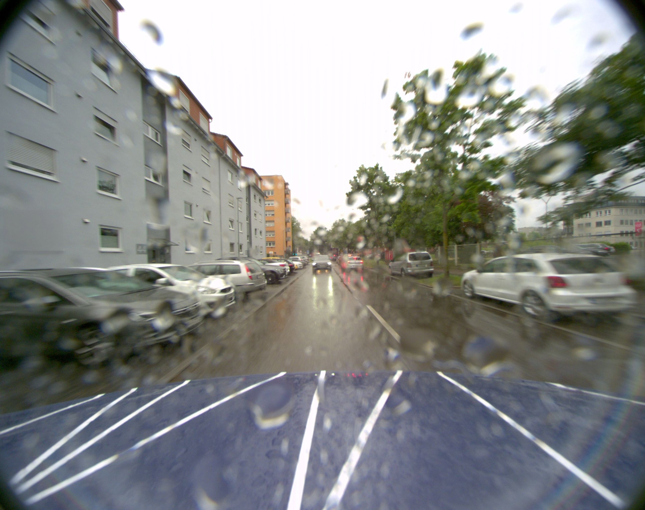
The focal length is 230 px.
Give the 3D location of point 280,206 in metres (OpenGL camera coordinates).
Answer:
(-11.78, 13.69, -61.11)

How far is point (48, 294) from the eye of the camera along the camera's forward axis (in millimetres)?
3426

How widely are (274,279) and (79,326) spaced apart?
33.0ft

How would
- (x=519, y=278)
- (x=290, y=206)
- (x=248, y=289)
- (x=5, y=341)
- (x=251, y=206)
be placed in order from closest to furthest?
(x=5, y=341) → (x=519, y=278) → (x=248, y=289) → (x=251, y=206) → (x=290, y=206)

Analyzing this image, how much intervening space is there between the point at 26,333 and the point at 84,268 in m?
9.24

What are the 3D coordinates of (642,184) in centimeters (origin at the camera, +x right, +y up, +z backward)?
(1161, 266, -825)

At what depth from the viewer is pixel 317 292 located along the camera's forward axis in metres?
10.3

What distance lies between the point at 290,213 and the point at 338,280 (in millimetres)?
60314

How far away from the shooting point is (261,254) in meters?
37.8

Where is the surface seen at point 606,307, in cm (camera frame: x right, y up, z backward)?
(554, -97, -443)

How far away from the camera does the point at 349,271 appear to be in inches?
908

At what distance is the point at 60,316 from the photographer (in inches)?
130

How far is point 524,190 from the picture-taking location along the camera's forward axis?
837cm

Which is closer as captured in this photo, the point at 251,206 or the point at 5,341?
the point at 5,341

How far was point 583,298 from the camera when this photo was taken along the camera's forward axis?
4.52 metres

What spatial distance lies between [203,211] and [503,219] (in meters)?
25.0

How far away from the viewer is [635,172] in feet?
23.0

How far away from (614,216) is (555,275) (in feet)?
396

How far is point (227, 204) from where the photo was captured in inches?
979

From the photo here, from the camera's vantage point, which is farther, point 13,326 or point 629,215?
point 629,215

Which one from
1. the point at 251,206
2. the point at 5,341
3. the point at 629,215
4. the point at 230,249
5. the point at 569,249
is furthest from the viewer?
the point at 629,215

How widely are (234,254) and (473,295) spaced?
2460cm

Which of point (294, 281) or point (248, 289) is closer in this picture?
point (248, 289)
